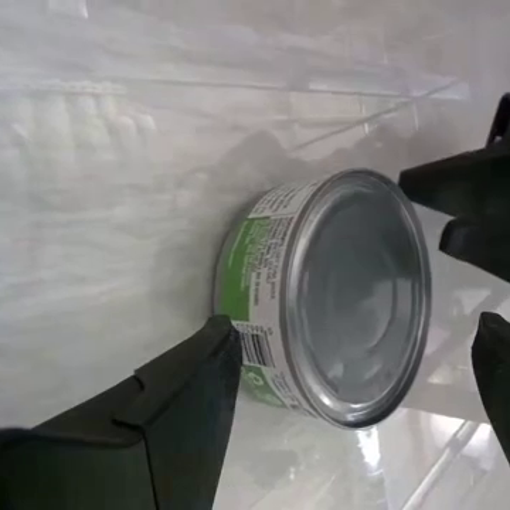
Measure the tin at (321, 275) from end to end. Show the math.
Real size ≈ 7.1 cm
Opposite edges: (321, 177), (321, 418)
Apparent size = 418 - 177 = 241 px
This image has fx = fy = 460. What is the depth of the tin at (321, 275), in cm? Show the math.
Distance = focal length * real size / apparent size = 460 * 7.1 / 241 = 13.6 cm
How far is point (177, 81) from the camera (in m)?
0.14
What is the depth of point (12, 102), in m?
0.11
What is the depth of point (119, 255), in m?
0.12
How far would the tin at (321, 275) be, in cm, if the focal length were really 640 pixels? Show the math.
Distance = focal length * real size / apparent size = 640 * 7.1 / 241 = 18.9 cm
